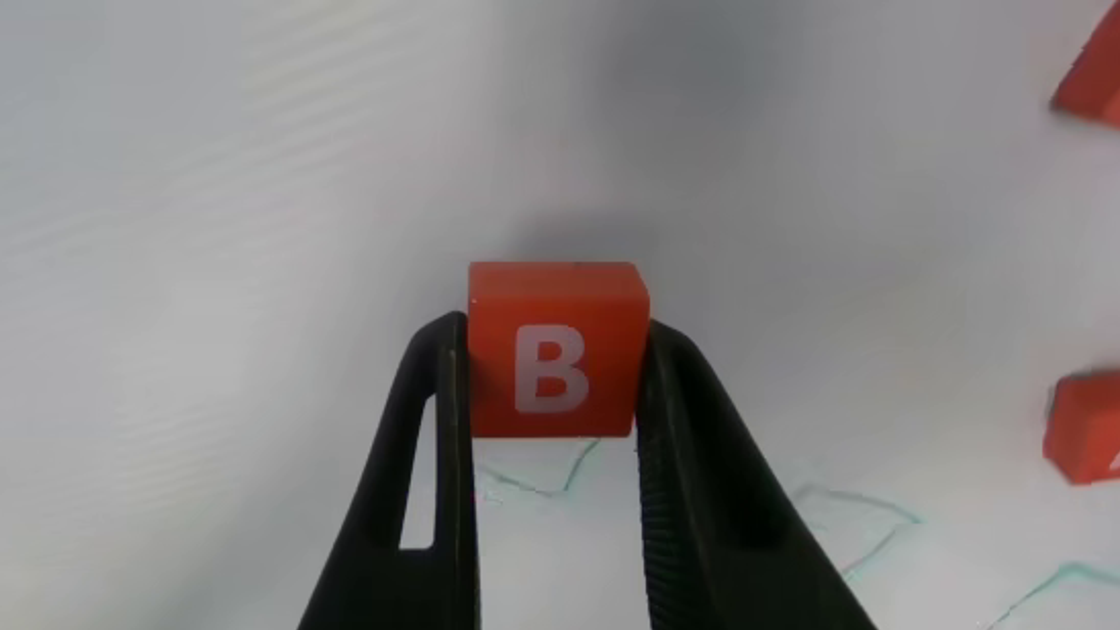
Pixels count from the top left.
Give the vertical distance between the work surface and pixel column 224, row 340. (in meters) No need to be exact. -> 0.00 meters
